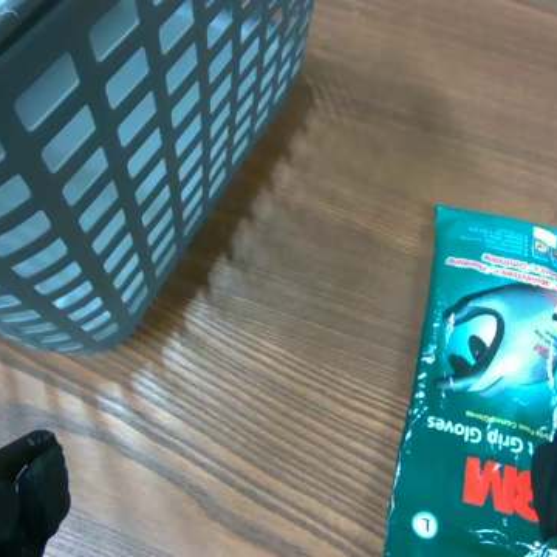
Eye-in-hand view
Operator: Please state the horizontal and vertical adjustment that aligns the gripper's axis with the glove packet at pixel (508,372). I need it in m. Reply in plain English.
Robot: In gripper coordinates, pointing the fingers straight at the glove packet at pixel (508,372) calls for a shift of 0.145 meters right and 0.146 meters down.
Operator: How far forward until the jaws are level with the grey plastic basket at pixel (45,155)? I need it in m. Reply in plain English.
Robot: For the fingertips to be even with the grey plastic basket at pixel (45,155), the arm must advance 0.102 meters.
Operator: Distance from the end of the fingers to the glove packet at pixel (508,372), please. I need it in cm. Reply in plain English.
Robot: The gap from the gripper tips to the glove packet at pixel (508,372) is around 30.4 centimeters.
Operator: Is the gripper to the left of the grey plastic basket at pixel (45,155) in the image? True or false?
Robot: false
